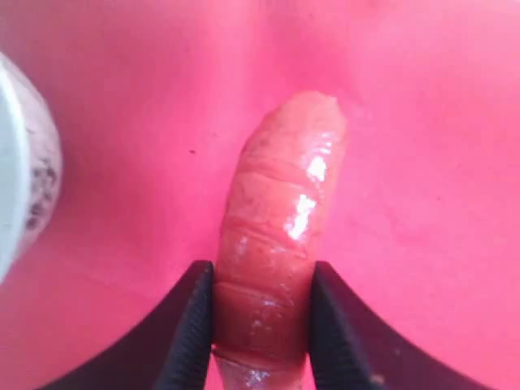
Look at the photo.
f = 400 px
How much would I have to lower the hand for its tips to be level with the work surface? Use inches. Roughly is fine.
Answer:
2 inches.
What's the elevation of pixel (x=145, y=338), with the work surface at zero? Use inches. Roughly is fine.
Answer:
4 inches.
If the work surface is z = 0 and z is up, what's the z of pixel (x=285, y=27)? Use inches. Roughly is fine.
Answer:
0 inches.
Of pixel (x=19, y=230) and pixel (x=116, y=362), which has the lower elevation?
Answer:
Pixel (x=19, y=230).
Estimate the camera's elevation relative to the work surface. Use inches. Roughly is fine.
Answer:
6 inches.
